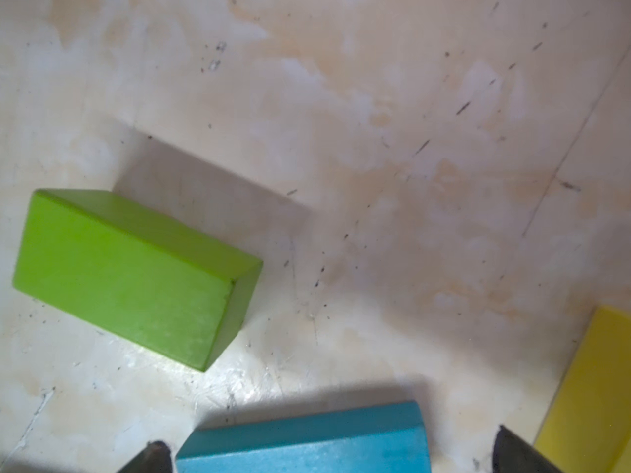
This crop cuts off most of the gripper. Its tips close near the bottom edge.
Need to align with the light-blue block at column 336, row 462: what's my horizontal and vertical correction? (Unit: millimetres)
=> 0 mm right and 21 mm down
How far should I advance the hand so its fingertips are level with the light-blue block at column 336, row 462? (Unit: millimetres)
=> 14 mm
